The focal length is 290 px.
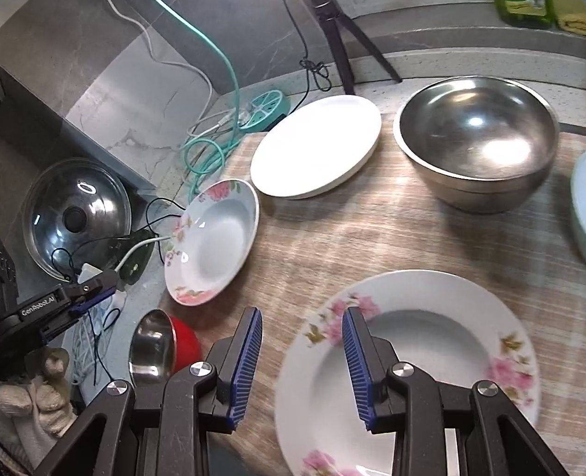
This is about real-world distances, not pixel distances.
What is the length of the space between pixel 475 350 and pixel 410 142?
0.175 m

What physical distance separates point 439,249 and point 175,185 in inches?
22.38

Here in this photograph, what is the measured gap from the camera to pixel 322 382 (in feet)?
0.679

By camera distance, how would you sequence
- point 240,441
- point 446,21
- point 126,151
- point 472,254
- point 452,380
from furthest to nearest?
point 126,151, point 446,21, point 240,441, point 472,254, point 452,380

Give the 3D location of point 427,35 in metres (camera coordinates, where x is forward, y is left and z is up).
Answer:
(0.326, -0.207, 0.315)

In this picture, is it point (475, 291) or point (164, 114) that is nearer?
point (475, 291)

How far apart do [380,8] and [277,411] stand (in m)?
0.643

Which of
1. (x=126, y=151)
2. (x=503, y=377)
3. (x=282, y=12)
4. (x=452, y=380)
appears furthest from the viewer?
(x=126, y=151)

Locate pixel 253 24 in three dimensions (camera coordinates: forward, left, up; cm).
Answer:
(43.0, 7.9, 40.6)

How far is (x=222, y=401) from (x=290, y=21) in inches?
21.41

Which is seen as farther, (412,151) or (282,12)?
(282,12)

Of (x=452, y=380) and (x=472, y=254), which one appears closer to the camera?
(x=452, y=380)

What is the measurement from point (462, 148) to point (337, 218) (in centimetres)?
15.0

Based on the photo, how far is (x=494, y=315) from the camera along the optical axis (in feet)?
0.524

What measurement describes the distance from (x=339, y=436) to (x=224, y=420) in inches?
6.48

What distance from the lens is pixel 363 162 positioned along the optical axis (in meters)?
0.301

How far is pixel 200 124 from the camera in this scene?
642 millimetres

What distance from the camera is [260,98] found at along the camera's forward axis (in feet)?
1.860

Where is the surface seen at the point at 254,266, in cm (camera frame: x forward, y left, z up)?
(33.4, 4.6, -3.4)

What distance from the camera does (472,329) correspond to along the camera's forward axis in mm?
169

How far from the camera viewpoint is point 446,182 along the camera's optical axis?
0.184 m

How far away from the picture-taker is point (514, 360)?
0.445 feet

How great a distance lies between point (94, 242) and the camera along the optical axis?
568 mm
